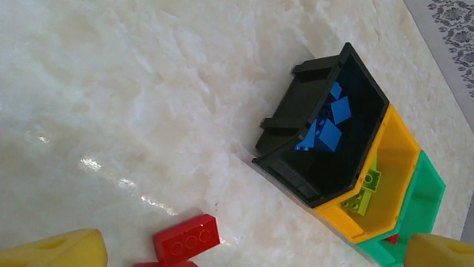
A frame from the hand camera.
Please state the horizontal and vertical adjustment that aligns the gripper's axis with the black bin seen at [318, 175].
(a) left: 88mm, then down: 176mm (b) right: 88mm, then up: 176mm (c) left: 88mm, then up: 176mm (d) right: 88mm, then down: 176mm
(d)
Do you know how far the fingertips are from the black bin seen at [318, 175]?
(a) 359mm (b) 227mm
(a)
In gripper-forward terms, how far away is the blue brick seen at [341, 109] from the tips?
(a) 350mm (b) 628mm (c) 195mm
(a)
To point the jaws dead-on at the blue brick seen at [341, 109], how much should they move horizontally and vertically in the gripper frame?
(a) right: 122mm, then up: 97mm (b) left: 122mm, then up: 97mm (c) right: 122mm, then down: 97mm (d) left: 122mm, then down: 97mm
(c)
